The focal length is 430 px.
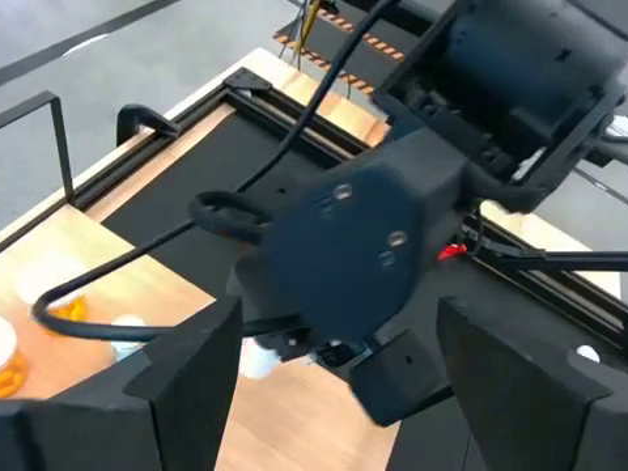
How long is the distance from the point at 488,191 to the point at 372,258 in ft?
0.199

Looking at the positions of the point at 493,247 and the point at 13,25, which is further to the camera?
the point at 13,25

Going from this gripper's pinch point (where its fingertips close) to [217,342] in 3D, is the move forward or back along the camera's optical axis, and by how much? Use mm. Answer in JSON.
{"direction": "back", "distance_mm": 27}

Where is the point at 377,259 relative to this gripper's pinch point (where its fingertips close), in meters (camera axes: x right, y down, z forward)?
(0.015, -0.012, 0.039)

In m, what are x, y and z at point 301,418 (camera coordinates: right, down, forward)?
(-0.012, 0.165, 0.381)

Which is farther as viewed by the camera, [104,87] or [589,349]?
[104,87]

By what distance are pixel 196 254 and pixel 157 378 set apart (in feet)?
1.454

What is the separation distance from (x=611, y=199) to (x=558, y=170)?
291.0cm

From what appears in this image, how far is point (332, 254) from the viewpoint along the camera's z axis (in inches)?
6.15

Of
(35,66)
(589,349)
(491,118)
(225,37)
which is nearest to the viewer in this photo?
(491,118)

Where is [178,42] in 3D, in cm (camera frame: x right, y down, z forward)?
(-66.5, -94.6, 205.8)

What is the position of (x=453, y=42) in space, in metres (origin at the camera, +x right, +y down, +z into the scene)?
(0.058, -0.081, 0.179)

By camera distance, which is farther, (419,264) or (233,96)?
(233,96)

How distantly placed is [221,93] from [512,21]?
54.7cm

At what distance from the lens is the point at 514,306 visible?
616 millimetres

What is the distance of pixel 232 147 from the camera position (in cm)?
60.8

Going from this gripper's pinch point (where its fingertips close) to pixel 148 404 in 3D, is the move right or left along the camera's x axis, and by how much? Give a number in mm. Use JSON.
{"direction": "left", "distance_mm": 30}

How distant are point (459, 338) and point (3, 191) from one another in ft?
5.276

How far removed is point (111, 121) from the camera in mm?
1640

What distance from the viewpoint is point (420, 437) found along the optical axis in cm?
45.2

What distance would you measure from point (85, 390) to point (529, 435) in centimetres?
7.0

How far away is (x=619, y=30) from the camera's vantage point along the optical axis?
0.172 meters

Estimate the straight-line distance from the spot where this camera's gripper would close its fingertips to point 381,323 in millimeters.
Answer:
52

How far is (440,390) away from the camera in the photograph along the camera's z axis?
263 mm

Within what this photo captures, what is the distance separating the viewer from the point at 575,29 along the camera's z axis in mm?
165

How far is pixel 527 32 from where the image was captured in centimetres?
16.9

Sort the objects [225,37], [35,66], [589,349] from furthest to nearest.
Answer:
[225,37] > [35,66] > [589,349]
